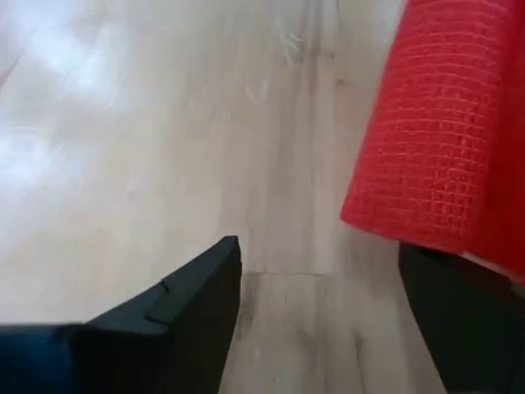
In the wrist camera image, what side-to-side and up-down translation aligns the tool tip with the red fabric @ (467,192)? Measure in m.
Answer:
right 0.034 m, up 0.026 m
